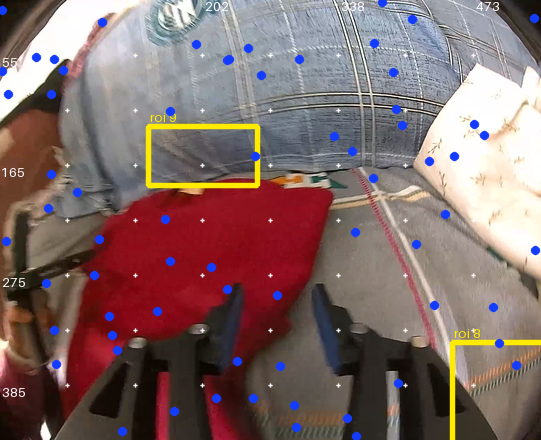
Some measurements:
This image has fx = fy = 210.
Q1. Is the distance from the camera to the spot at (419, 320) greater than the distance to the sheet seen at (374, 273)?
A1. no

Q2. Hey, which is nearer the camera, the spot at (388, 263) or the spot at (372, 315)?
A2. the spot at (372, 315)

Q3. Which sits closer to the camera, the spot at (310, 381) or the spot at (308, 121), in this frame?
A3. the spot at (310, 381)

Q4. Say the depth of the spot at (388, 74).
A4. ~190 millimeters

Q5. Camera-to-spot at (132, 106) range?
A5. ~295 millimeters

